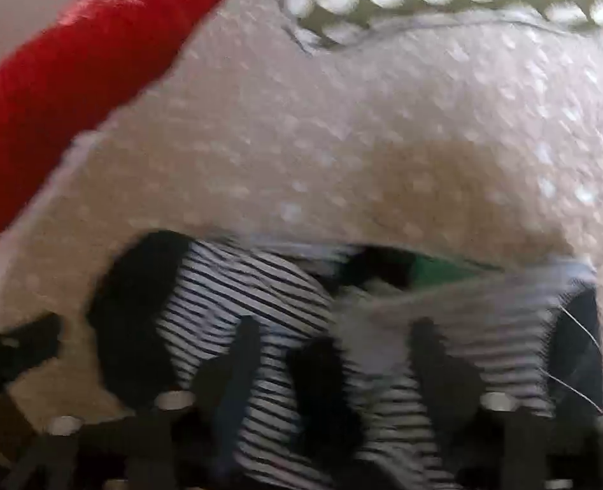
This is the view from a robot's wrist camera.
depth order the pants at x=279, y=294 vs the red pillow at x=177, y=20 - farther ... the red pillow
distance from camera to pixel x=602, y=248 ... 18.3 cm
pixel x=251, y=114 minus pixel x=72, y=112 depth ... -9.3 cm
